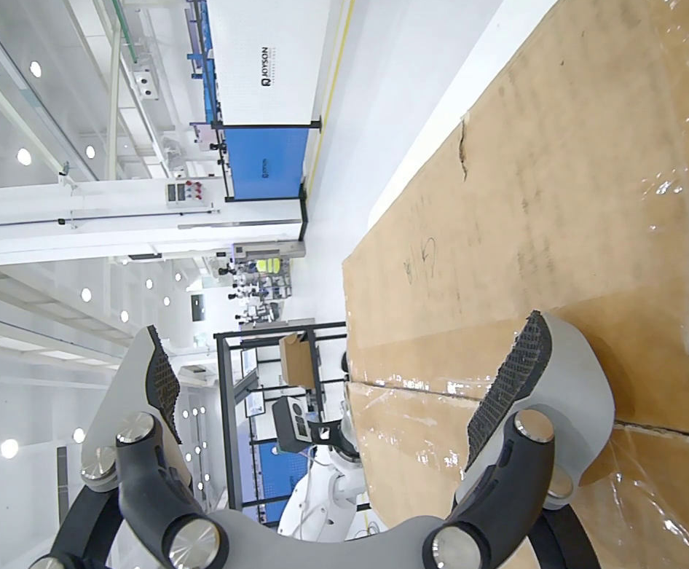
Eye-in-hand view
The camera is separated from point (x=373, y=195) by 2444 mm.
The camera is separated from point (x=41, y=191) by 3154 mm.
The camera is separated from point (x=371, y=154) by 2417 mm.
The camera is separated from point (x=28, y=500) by 4022 mm.
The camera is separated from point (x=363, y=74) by 2425 mm.
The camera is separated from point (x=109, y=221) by 3314 mm.
